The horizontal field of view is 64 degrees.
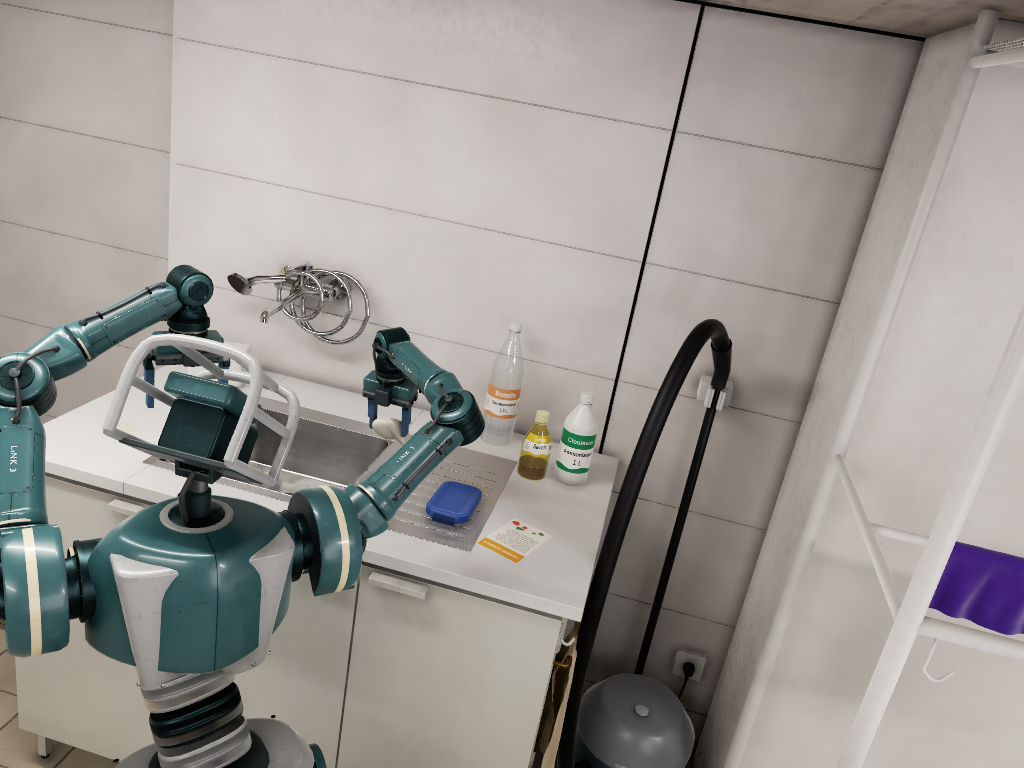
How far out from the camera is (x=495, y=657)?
5.419ft

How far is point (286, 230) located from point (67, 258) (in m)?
0.869

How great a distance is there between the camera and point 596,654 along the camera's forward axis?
245.7 cm

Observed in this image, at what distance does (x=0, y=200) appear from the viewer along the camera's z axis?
2.578m

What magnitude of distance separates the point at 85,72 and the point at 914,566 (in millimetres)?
2543

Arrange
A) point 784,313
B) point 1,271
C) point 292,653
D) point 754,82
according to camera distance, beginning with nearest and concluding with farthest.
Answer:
point 292,653 < point 754,82 < point 784,313 < point 1,271

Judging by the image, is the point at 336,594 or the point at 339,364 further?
the point at 339,364

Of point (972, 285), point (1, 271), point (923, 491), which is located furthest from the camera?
point (1, 271)

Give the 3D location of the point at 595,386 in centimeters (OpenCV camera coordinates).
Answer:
(22.4, 0.7, 218.6)

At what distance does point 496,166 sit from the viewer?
206.0 cm

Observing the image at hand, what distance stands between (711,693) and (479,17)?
1.968 meters

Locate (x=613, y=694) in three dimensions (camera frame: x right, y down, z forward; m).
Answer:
(0.267, 0.818, 2.151)

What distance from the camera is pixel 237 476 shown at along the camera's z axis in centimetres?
116.8

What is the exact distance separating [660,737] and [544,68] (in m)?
1.674

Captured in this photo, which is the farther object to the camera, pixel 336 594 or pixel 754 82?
pixel 754 82

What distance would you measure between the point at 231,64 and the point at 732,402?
5.162 feet

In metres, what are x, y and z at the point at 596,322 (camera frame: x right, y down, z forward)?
(0.221, -0.161, 2.130)

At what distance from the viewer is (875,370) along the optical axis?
4.962 ft

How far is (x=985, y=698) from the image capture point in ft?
5.782

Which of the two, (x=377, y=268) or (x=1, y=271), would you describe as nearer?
(x=377, y=268)

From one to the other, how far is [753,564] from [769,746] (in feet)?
1.616

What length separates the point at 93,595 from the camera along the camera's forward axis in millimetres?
1135

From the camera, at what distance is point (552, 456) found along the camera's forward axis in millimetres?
2172
